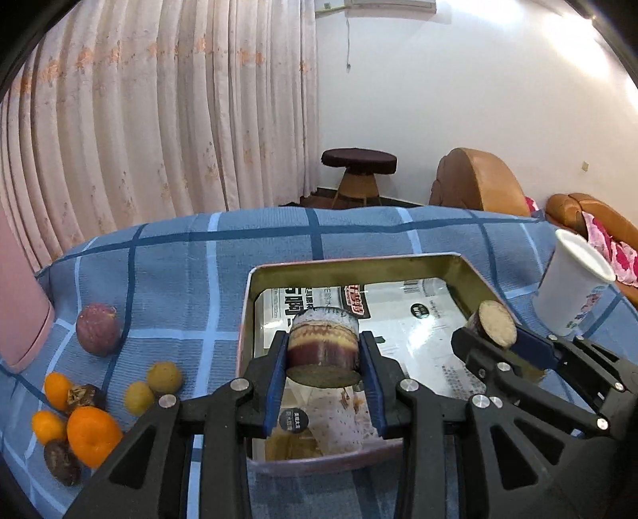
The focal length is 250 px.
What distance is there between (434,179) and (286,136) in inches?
57.06

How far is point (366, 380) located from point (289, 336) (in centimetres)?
4.0

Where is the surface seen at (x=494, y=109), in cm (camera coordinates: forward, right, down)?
(142.2, 158.2, -151.3)

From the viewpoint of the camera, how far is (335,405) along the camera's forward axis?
150 mm

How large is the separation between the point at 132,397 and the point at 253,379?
0.125 metres

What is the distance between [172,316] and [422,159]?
2.434 meters

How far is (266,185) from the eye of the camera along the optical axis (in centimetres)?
170.5

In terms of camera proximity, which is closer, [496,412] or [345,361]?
[496,412]

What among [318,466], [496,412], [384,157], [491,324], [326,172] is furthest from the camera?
[326,172]

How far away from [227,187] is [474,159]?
4.458ft

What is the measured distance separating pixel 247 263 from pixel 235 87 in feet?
4.608

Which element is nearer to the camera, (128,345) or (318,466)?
(318,466)

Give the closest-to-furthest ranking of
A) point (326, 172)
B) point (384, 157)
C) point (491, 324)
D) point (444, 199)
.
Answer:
point (491, 324) → point (444, 199) → point (384, 157) → point (326, 172)

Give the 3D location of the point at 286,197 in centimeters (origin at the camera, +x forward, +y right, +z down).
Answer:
(204.5, -30.3, -66.9)

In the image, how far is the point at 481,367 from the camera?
97 mm

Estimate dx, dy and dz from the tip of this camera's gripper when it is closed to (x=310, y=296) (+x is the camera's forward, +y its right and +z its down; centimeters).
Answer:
(9.1, -1.0, -1.5)

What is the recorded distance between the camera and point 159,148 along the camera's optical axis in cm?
79.6

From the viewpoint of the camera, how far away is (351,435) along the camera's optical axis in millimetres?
132

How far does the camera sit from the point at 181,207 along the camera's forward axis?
106.2 cm

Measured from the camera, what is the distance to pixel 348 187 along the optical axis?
1.914 metres

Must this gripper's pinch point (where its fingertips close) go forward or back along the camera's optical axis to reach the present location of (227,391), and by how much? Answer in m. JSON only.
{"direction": "back", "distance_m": 0.058}

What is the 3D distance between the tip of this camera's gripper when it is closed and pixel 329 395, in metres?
0.055

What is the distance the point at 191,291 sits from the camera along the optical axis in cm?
21.8

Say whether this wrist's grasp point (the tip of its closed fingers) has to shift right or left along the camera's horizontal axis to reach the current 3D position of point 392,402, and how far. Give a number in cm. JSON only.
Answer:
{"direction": "right", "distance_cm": 2.4}

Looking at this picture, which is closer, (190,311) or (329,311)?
(329,311)

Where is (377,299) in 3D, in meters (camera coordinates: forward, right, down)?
(0.226, 0.053, 0.023)

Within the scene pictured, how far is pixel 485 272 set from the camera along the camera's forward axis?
0.245 m
